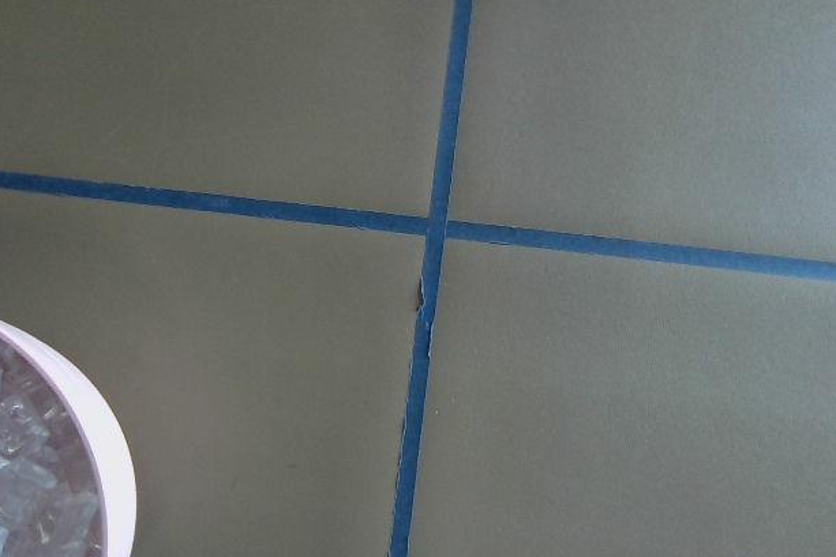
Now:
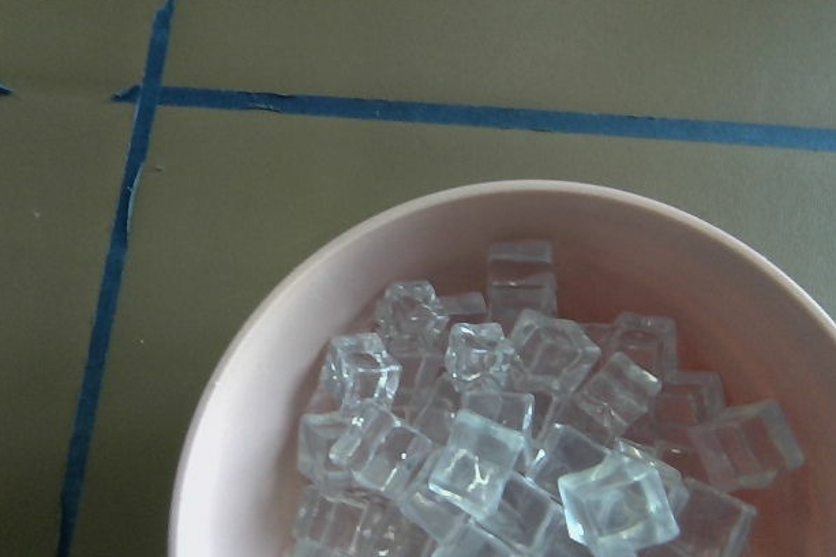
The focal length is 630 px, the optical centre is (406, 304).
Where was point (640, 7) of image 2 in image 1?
[139, 90]
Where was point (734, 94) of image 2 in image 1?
[206, 169]
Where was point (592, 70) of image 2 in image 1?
[98, 144]
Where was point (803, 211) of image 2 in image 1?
[250, 267]
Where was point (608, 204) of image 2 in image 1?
out of view
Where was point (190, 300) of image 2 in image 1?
out of view
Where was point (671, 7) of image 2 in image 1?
[164, 91]
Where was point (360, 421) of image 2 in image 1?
out of view
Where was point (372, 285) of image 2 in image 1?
out of view
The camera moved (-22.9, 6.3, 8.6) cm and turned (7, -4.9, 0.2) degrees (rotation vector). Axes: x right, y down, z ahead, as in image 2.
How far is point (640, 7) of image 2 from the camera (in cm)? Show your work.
In image 1: (139, 90)
Lens distortion: small
With the camera's turn undone = (139, 90) rotated by (-7, 4.9, -0.2) degrees = (207, 179)
Shift in x = 207 − 640 = -433 px
Pixels from centre = 207 − 406 = -199 px
Depth = (focal length × move right − pixels from centre × move ahead) / shift = (630 × (-22.9) − (-199) × 8.6) / (-433) = (-14427 − (-1711.4)) / (-433) = -12715.6 / (-433) = 29.4 cm
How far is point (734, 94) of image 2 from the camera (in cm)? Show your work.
In image 1: (206, 169)
Lens distortion: small
With the camera's turn undone = (206, 169) rotated by (-7, 4.9, -0.2) degrees = (267, 251)
Shift in x = 267 − 734 = -467 px
Pixels from centre = 267 − 406 = -139 px
Depth = (focal length × move right − pixels from centre × move ahead) / shift = (630 × (-22.9) − (-139) × 8.6) / (-467) = (-14427 − (-1195.4)) / (-467) = -13231.6 / (-467) = 28.3 cm
